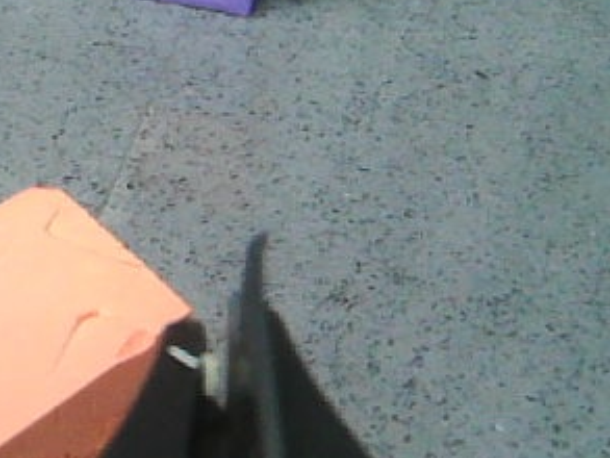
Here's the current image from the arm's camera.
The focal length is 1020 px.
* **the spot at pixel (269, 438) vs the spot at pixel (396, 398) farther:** The spot at pixel (396, 398).
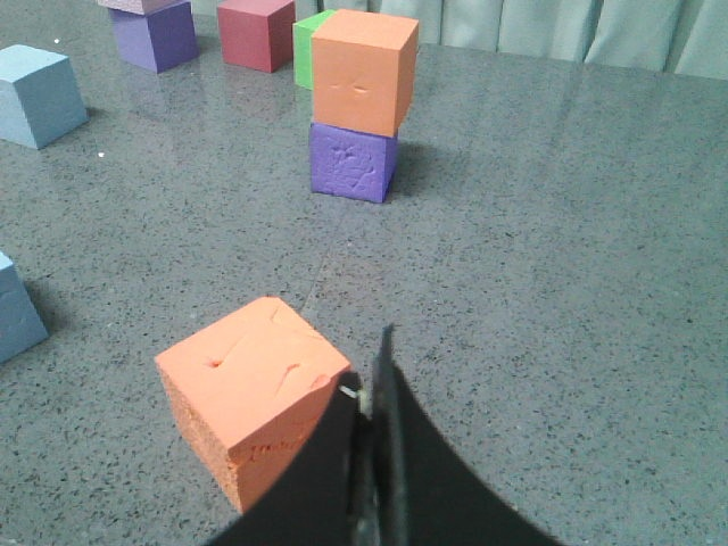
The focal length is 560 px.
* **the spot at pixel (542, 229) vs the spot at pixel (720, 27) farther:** The spot at pixel (720, 27).
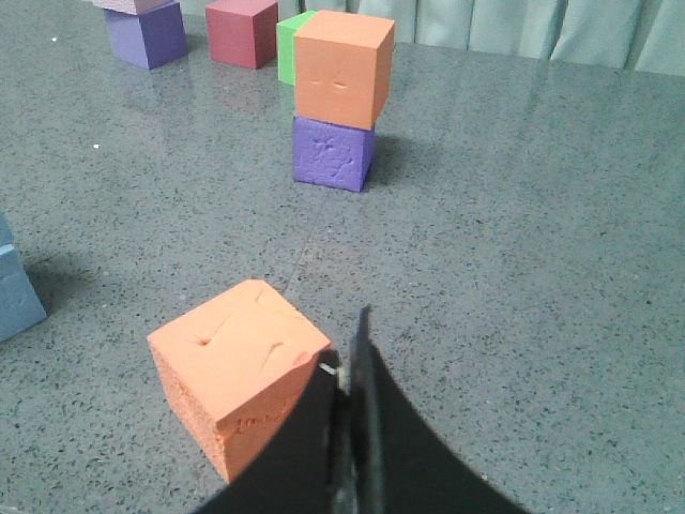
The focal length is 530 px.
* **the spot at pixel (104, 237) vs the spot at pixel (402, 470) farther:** The spot at pixel (104, 237).
